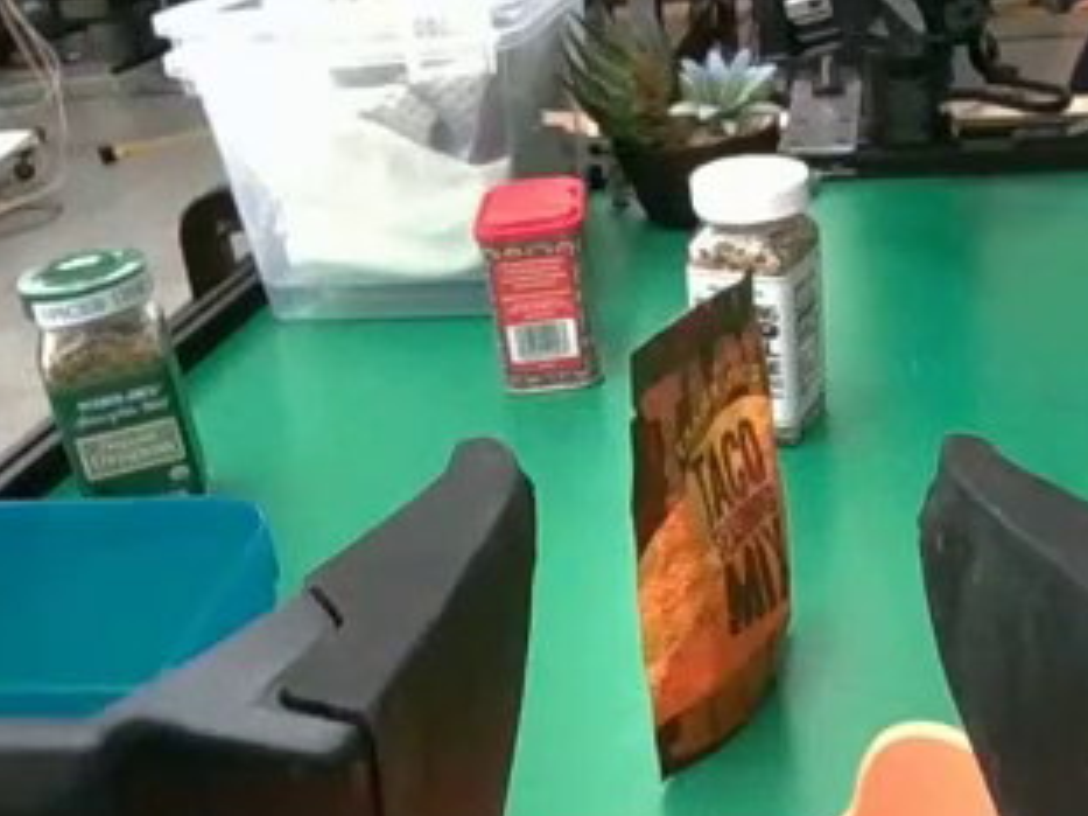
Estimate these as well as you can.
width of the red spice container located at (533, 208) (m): 0.040
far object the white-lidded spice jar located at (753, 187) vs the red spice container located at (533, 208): red spice container
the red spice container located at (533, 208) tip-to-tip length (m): 0.099
